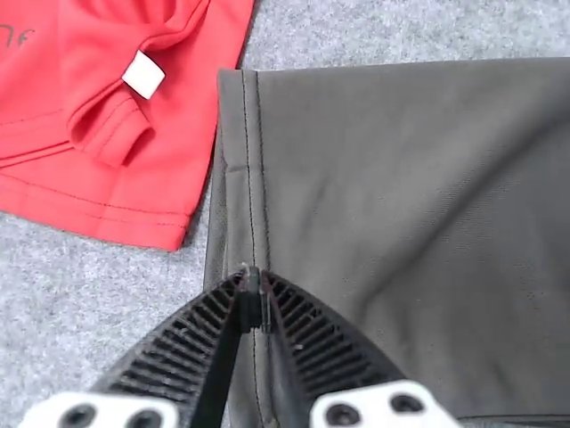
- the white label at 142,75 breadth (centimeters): 1.7
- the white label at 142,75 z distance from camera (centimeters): 19.0
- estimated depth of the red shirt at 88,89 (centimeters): 18.9
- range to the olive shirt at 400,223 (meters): 0.181
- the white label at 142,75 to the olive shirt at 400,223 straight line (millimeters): 136
